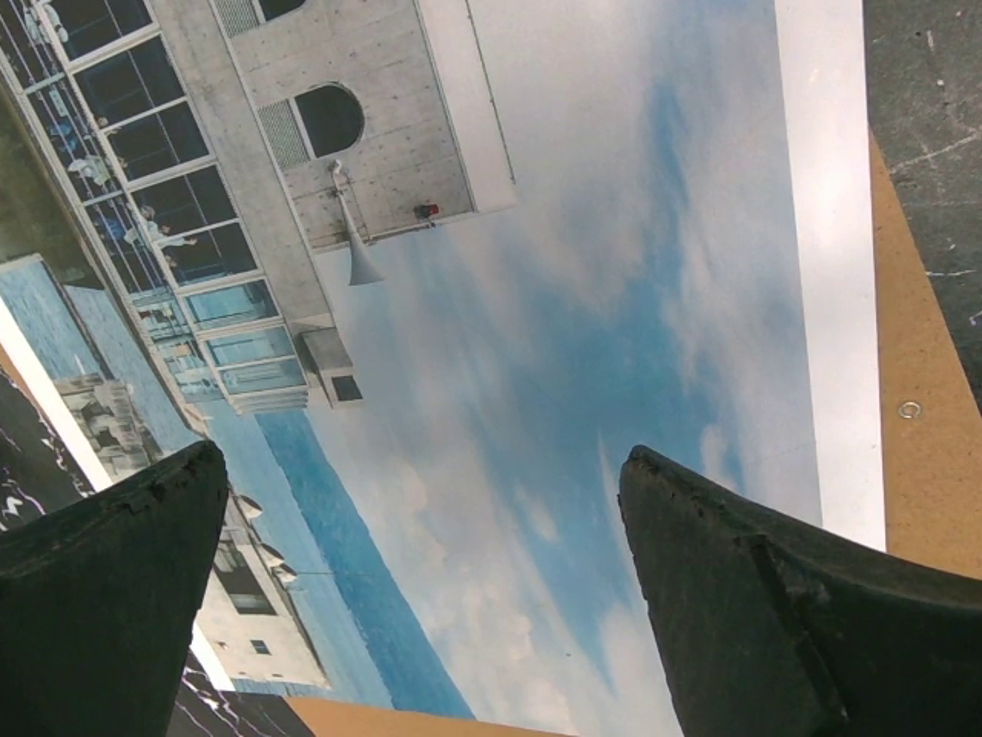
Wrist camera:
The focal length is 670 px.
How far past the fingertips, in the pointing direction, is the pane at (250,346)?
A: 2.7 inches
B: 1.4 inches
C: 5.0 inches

A: 2.7 inches

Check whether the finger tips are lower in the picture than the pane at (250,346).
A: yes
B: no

A: yes

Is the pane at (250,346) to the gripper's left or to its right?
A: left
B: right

A: left

